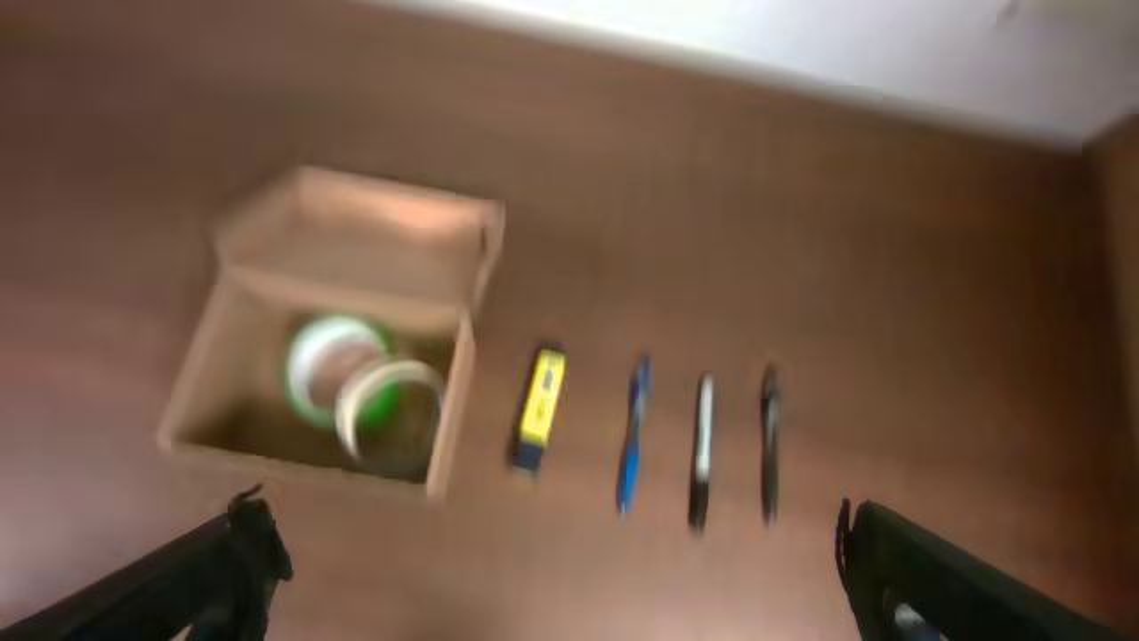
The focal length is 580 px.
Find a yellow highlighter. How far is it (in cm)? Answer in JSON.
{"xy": [536, 424], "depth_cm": 51.2}
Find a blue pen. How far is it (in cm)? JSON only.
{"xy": [638, 390], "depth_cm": 54.3}
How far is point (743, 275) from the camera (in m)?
0.595
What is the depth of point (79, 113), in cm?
57.9
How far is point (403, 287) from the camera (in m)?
0.464
